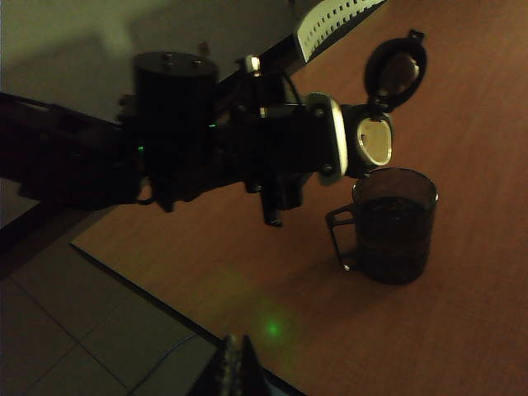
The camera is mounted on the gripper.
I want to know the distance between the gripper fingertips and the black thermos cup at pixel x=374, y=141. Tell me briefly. Estimated at 0.288 m.
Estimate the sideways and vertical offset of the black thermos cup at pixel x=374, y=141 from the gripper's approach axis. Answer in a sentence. Move 0.101 m to the right and 0.056 m down.
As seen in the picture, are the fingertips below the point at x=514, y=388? No.
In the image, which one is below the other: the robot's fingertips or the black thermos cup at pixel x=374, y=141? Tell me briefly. The robot's fingertips appear below the black thermos cup at pixel x=374, y=141 in the image.
